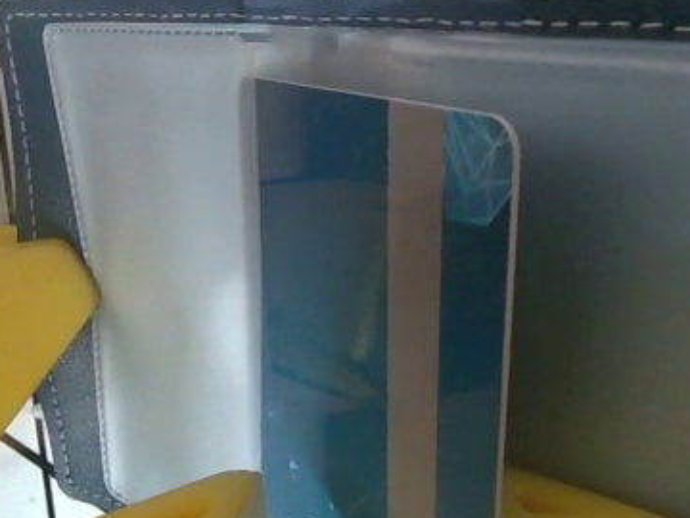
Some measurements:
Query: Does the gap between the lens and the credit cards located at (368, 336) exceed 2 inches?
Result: yes
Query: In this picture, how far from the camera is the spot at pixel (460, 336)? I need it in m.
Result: 0.071 meters
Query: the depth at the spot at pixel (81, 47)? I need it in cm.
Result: 13.0 centimeters
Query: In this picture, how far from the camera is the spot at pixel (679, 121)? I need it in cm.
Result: 7.2 centimeters
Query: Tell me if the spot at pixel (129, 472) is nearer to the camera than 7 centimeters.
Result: no
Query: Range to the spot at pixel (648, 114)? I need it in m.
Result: 0.074 meters
